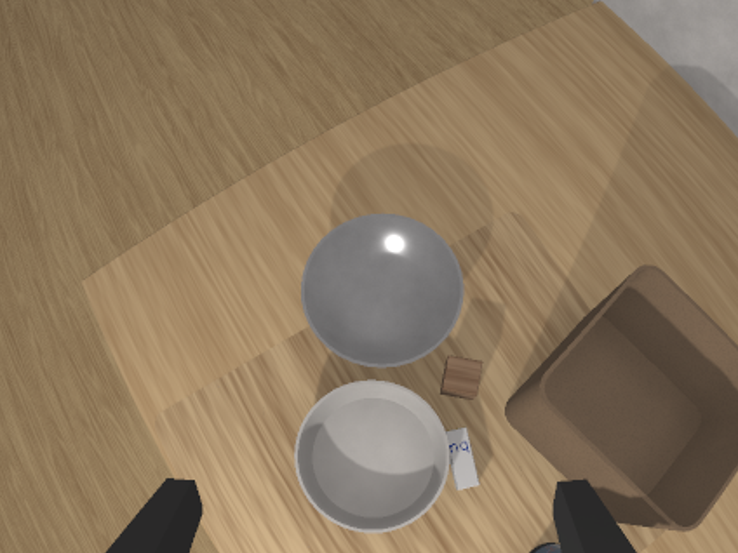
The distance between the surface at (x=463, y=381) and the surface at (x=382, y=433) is 8.6 centimeters.
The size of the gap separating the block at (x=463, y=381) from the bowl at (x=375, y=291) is 1.4 centimeters.
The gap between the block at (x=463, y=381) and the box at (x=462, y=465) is 2.7 centimeters.
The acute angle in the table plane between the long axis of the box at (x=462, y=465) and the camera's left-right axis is 80 degrees.
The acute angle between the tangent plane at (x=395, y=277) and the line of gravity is 89 degrees.
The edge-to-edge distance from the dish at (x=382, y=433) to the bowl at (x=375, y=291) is 1.2 centimeters.
